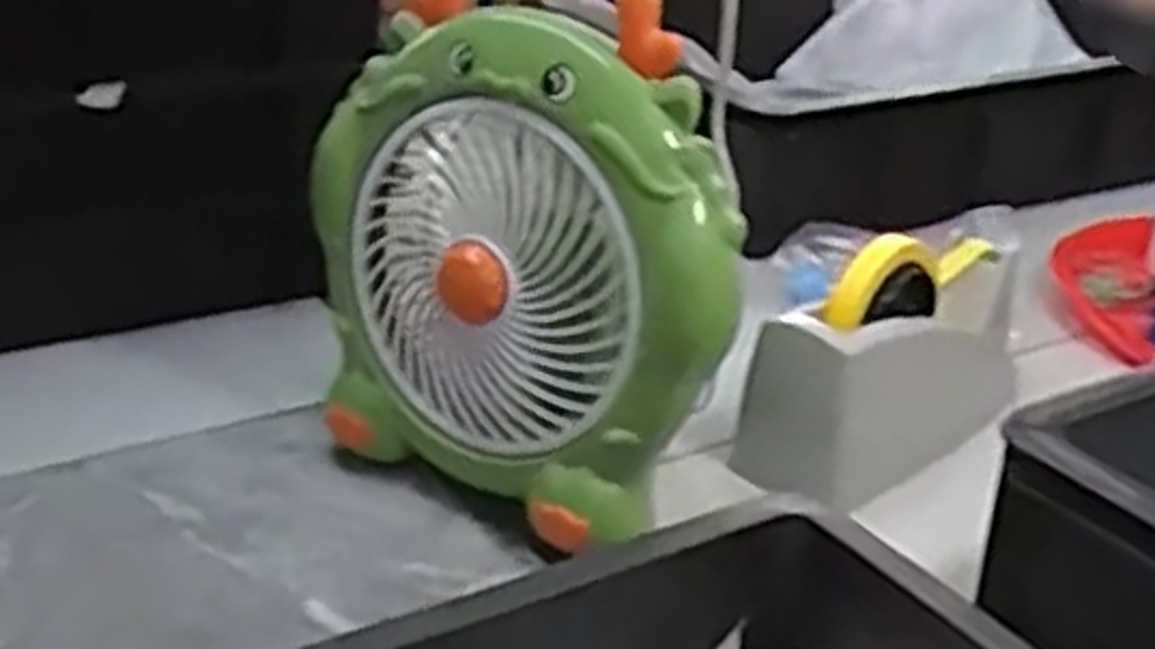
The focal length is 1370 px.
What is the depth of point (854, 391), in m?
0.787
